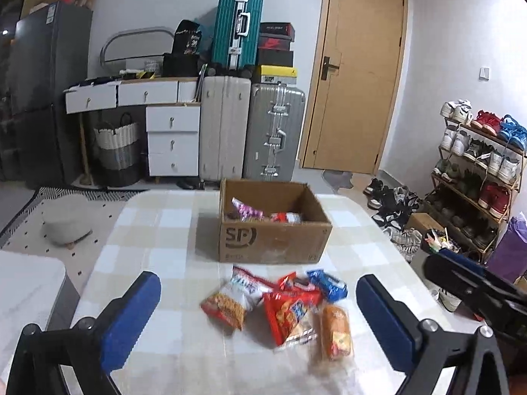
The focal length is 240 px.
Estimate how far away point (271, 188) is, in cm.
58.6
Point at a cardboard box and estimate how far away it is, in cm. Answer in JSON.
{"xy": [274, 240], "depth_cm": 46.3}
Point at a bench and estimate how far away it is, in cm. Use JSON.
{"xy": [173, 234], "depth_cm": 56.1}
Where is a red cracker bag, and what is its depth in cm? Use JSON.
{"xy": [290, 315], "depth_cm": 33.6}
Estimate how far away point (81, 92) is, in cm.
120.2
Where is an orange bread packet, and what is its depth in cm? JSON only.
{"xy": [336, 331], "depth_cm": 33.0}
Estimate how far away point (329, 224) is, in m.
0.46
